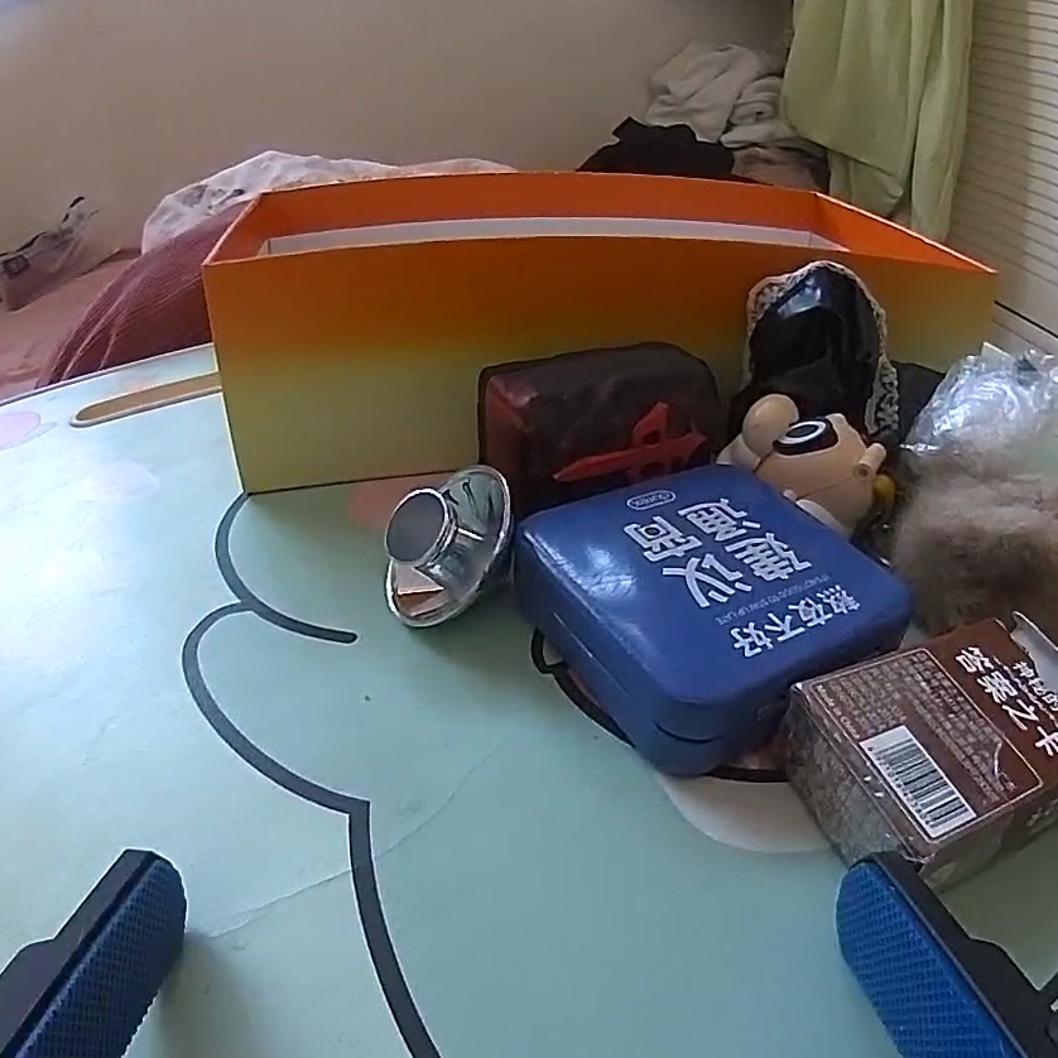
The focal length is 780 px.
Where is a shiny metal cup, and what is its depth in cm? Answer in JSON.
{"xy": [441, 554], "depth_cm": 15.8}
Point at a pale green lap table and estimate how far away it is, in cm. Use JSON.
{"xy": [8, 803], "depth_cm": 12.6}
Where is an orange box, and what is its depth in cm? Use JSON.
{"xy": [573, 337], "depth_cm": 19.2}
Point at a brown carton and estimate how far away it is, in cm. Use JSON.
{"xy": [941, 764], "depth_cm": 11.4}
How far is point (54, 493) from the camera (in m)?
0.213
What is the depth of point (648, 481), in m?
0.173
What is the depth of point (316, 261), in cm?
16.8
